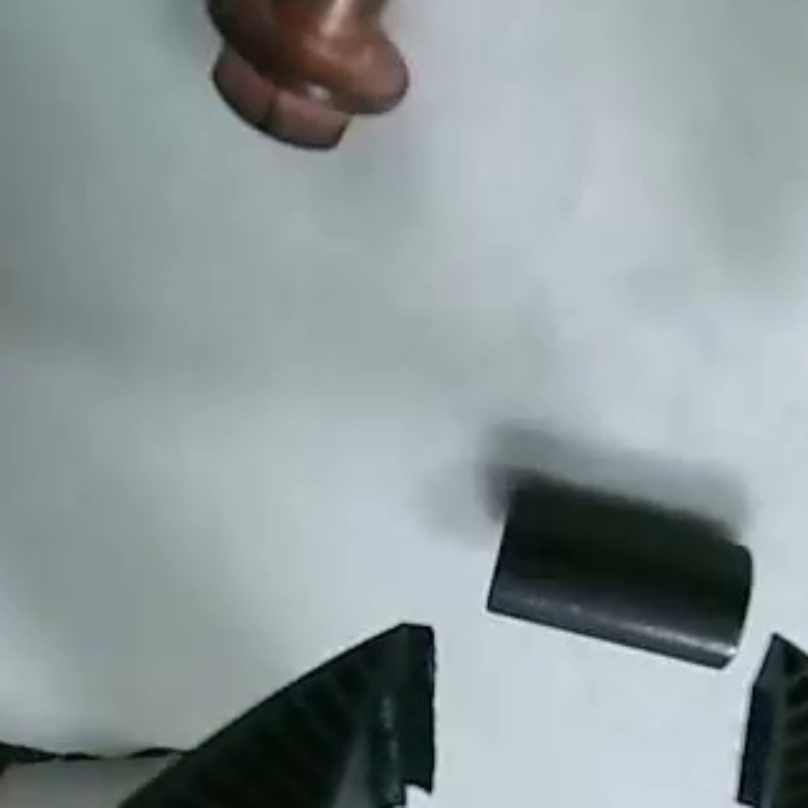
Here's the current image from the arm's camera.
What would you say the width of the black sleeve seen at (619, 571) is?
approximately 0.020 m
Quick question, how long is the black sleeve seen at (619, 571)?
approximately 0.035 m
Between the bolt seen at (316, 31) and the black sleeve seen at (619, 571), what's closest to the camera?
the bolt
